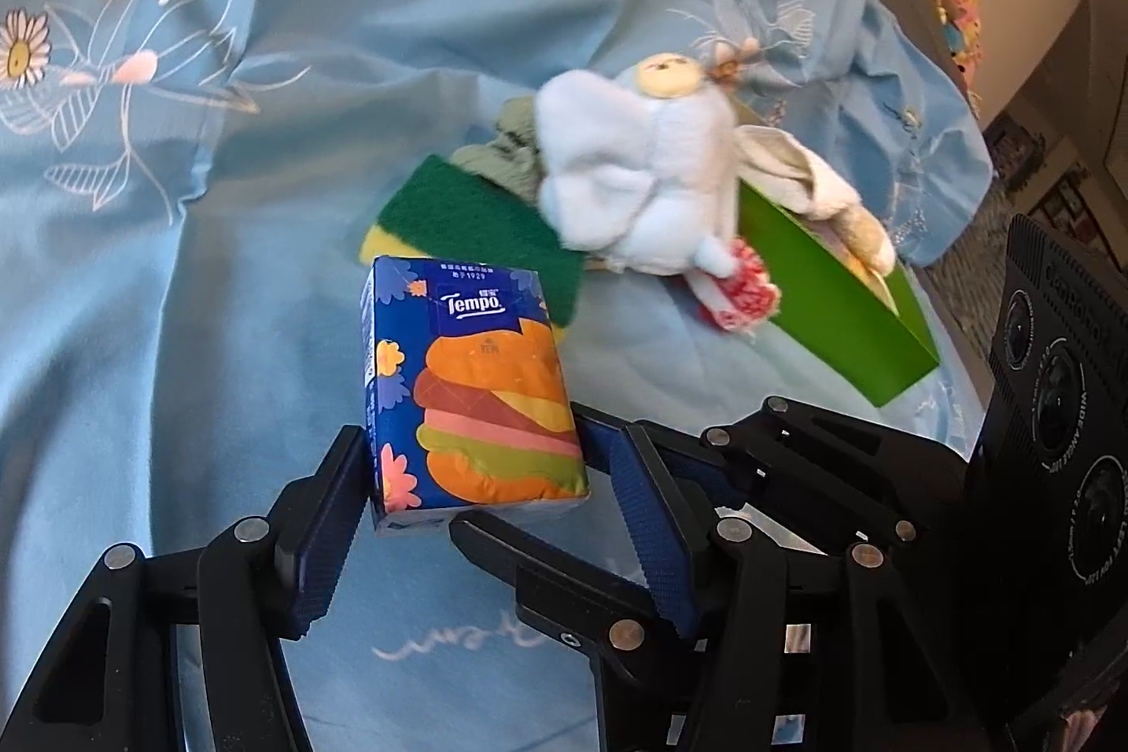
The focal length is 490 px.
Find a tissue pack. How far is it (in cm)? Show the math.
Location: (476, 393)
Edges: (365, 395), (561, 367)
Size in the image = sqrt((561 - 365)^2 + (395 - 367)^2) = 198 px
Actual size ≈ 5.1 cm
Distance = focal length * actual size / size in the image = 490 * 5.1 / 198 = 12.6 cm
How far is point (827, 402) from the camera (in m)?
0.282
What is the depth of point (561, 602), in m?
0.084
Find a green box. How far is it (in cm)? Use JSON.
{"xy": [853, 315], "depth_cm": 27.0}
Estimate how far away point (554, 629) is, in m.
0.081
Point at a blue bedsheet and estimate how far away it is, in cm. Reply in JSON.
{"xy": [145, 322], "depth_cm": 14.6}
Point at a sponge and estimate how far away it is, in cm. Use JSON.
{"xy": [476, 220], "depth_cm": 20.7}
